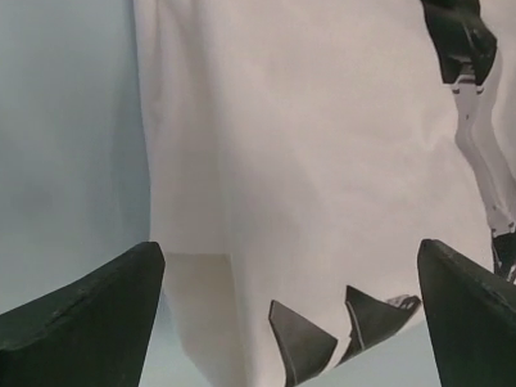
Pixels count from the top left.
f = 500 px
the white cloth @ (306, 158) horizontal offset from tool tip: Right: 0.007 metres.
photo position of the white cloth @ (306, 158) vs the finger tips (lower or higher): Higher.
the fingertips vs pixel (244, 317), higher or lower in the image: Higher.
